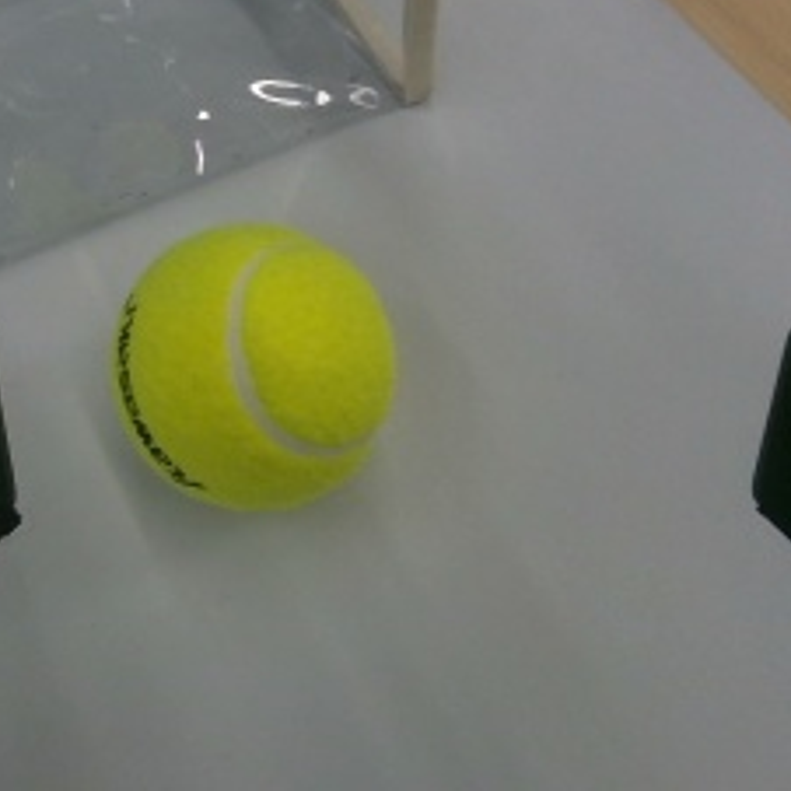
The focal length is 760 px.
How broad is the tennis ball?
Answer:
About 6.0 cm
Tell me the distance from the viewpoint to the tennis ball.
Answer:
About 15.2 cm
